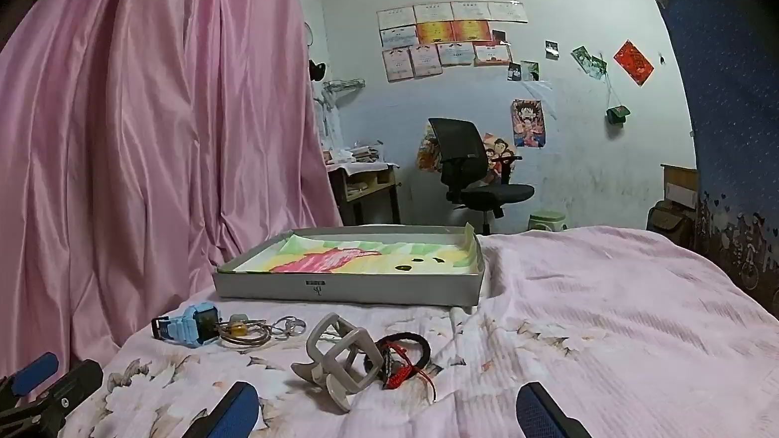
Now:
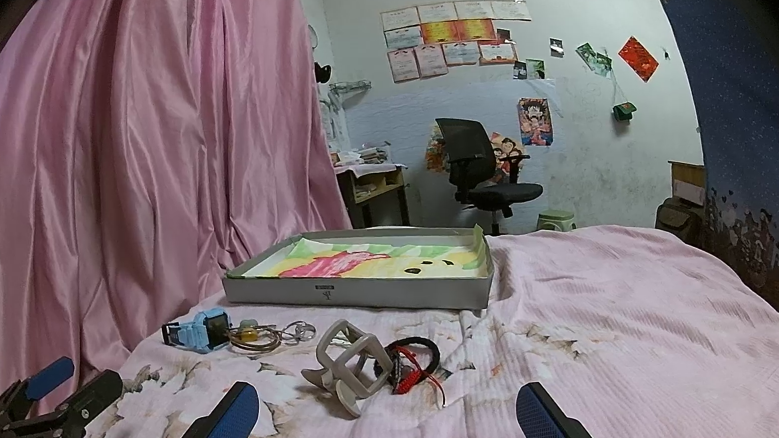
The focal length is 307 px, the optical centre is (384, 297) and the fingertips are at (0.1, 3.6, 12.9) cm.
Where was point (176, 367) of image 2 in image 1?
[166, 361]
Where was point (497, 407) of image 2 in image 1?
[488, 403]
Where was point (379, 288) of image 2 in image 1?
[369, 284]
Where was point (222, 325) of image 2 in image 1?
[212, 320]
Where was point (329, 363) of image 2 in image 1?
[319, 357]
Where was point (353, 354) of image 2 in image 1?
[343, 348]
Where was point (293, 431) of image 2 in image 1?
[283, 425]
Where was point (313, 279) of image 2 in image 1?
[304, 274]
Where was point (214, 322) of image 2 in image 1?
[204, 316]
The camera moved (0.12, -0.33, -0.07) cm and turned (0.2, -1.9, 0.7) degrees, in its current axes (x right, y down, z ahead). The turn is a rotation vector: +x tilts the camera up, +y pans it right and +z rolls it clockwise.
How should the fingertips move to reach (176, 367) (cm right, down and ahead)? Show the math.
In image 1: (166, 361)
Lens distortion: too large to triangulate
Estimated depth ≈ 21.5 cm
Right of the camera ≈ -17.9 cm
Down from the camera ≈ 6.0 cm
Offset = (right, down, depth) - fingertips = (-17.9, 6.0, 21.5) - (0.1, 3.6, 12.9) = (-18.0, 2.4, 8.6) cm
Is that point where the fingertips would close? no
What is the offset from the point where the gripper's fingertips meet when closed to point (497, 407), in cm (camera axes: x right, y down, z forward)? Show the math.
In image 1: (488, 403)
Lens distortion: small
With the camera's turn undone = (488, 403) rotated by (-0.2, 1.9, -0.7) degrees = (501, 404)
Shift in x = 501 - 497 = 4 px, too small to triangulate
Estimated depth ≈ 17.5 cm
Right of the camera ≈ 7.1 cm
Down from the camera ≈ 6.9 cm
Offset = (right, down, depth) - fingertips = (7.1, 6.9, 17.5) - (0.1, 3.6, 12.9) = (7.0, 3.3, 4.6) cm
Is that point where the fingertips would close? no
